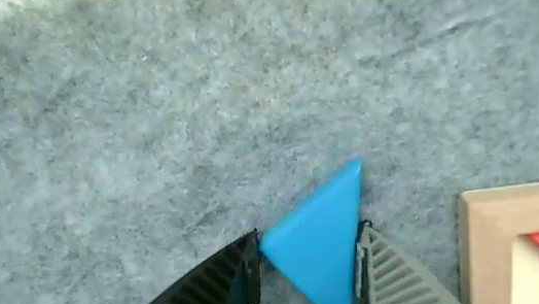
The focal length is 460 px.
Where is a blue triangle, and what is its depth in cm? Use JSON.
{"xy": [319, 251], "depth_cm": 11.6}
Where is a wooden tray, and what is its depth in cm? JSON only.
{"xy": [487, 251], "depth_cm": 11.4}
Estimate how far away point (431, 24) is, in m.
0.104
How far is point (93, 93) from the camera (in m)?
0.113
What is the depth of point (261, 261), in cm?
12.8
